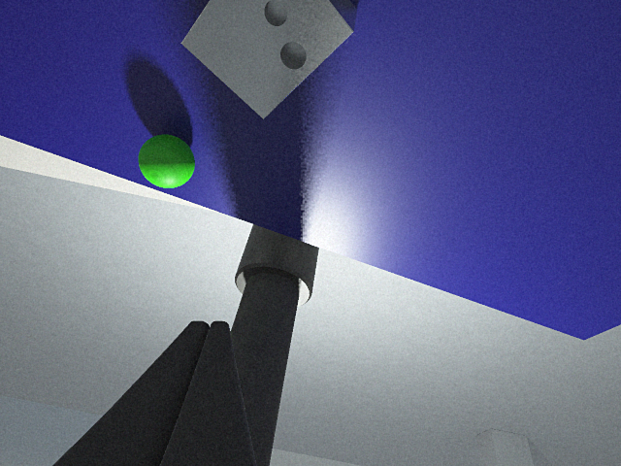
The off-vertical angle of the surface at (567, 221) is 90 deg.
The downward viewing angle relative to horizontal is 43 deg.
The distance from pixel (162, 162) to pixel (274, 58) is 120 mm.
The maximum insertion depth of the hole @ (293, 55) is 11 mm.
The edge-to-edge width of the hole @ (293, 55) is 14 mm.
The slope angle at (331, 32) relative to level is 0 deg.
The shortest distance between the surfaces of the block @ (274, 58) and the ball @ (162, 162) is 78 mm.
